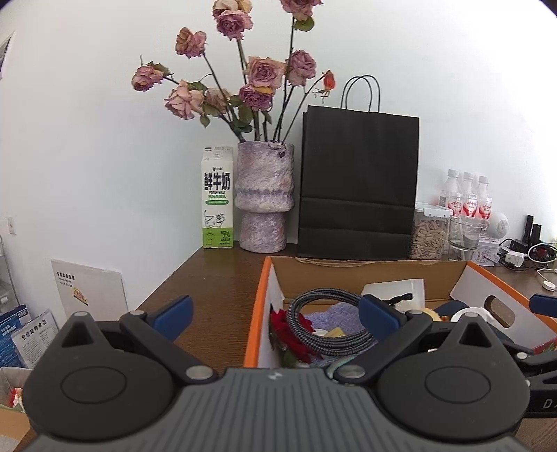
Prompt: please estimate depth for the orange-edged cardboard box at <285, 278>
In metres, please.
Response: 0.358 m

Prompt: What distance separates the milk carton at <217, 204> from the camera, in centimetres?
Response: 57.6 cm

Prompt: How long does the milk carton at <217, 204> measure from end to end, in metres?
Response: 0.235 m

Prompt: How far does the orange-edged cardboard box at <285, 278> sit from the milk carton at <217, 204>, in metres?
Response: 0.290 m

